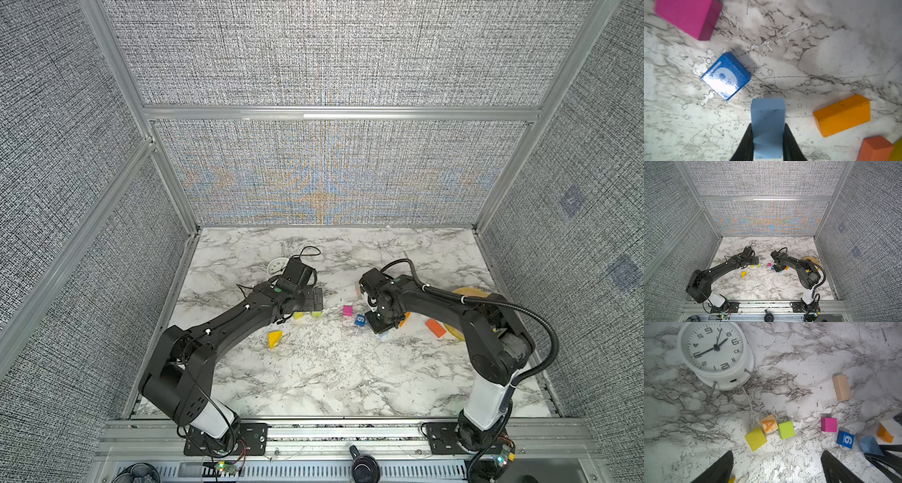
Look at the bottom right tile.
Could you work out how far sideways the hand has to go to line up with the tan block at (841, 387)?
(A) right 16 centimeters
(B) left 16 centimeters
(A) right 16 centimeters
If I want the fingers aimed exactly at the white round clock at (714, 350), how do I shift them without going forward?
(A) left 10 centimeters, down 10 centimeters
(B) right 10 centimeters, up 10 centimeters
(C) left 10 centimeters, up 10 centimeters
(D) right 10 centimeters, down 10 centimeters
(C) left 10 centimeters, up 10 centimeters
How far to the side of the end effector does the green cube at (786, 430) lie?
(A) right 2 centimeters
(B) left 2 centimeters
(A) right 2 centimeters
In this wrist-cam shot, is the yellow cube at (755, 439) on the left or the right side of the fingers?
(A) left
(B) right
(A) left
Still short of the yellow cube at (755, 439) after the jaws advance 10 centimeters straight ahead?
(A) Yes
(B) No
(B) No
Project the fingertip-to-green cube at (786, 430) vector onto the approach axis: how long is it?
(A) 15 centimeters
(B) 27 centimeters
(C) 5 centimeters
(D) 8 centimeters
(D) 8 centimeters
